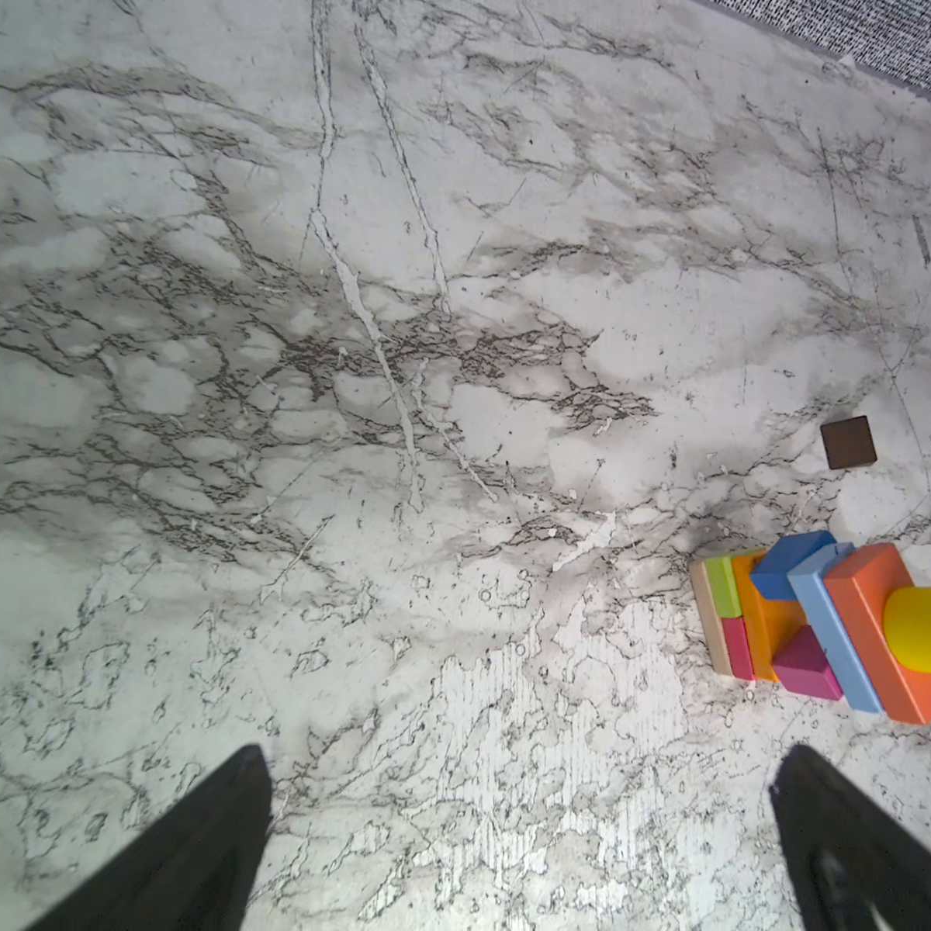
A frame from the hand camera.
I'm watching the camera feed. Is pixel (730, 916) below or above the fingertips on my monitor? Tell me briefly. Pixel (730, 916) appears below the fingertips in the picture.
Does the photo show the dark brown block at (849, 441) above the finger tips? Yes.
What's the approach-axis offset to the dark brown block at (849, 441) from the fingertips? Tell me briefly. 26 cm ahead.
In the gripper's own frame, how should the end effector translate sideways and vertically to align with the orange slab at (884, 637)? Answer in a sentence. In the gripper frame, pointing the fingers straight at the orange slab at (884, 637) calls for a shift of 14 cm right and 6 cm down.
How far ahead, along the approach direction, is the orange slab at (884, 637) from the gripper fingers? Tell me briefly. Something like 9 cm.
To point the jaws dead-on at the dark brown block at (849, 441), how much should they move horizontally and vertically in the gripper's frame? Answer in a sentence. It's 22 cm right and 5 cm down in the gripper's frame.
